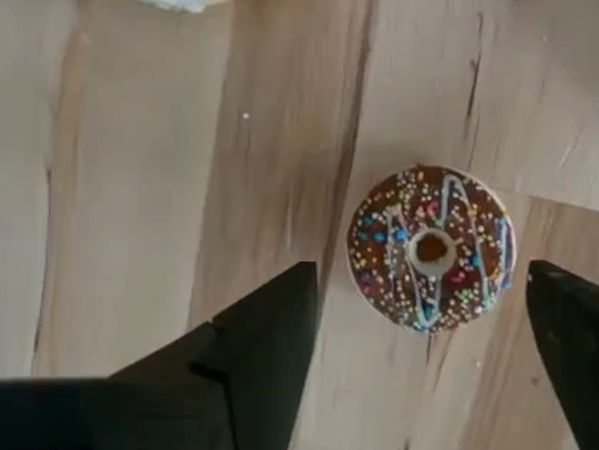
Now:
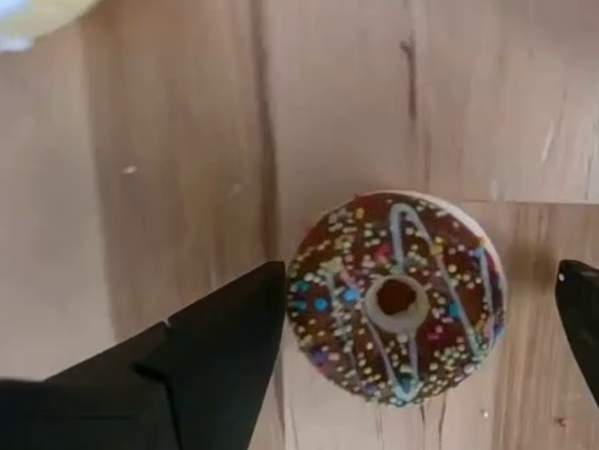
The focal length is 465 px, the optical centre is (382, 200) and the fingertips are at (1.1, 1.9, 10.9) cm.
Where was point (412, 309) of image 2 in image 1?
[441, 260]
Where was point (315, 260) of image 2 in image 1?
[382, 204]
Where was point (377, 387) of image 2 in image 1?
[406, 310]
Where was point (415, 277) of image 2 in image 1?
[450, 233]
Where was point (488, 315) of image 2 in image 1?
[500, 270]
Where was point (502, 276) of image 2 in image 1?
[514, 246]
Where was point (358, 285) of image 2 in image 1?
[408, 228]
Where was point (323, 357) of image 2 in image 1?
[370, 278]
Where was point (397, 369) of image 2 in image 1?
[424, 299]
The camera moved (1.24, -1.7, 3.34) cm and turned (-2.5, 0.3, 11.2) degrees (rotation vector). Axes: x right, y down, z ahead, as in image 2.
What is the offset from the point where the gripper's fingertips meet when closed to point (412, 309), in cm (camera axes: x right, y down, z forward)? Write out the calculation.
In image 1: (441, 260)
Lens distortion: small
Corrected for the turn = (441, 260) rotated by (2.5, -0.3, -11.2) degrees = (447, 227)
Disparity in y = 227 - 309 = -82 px
Pixels from centre = 227 - 200 = 27 px
Depth = (focal length * move down - pixels from centre * move ahead) / disparity = (465 * (-1.7) - 27 * 3.34) / (-82) = (-790.5 - 90.18) / (-82) = -880.68 / (-82) = 10.7 cm
Right of the camera = (x - centre x) * depth / focal length = (412 - 382) * 10.7 / 465 = 0.7 cm
Down from the camera = (y - centre y) * depth / focal length = (309 - 200) * 10.7 / 465 = 2.5 cm
From the fingertips = (right, down, depth) - fingertips = (0.7, 2.5, 10.7) - (1.1, 1.9, 10.9) = (-0.4, 0.6, -0.2) cm
Is that point where the fingertips would close? yes
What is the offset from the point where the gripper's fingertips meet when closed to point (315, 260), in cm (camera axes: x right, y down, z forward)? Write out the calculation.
In image 1: (382, 204)
Lens distortion: small
Corrected for the turn = (382, 204) rotated by (2.5, -0.3, -11.2) degrees = (378, 184)
Disparity in y = 184 - 260 = -76 px
Pixels from centre = 184 - 200 = -16 px
Depth = (focal length * move down - pixels from centre * move ahead) / disparity = (465 * (-1.7) - (-16) * 3.34) / (-76) = (-790.5 - (-53.44)) / (-76) = -737.06 / (-76) = 9.7 cm
Right of the camera = (x - centre x) * depth / focal length = (315 - 382) * 9.7 / 465 = -1.4 cm
Down from the camera = (y - centre y) * depth / focal length = (260 - 200) * 9.7 / 465 = 1.3 cm
From the fingertips = (right, down, depth) - fingertips = (-1.4, 1.3, 9.7) - (1.1, 1.9, 10.9) = (-2.5, -0.6, -1.2) cm
Is that point where the fingertips would close? maybe
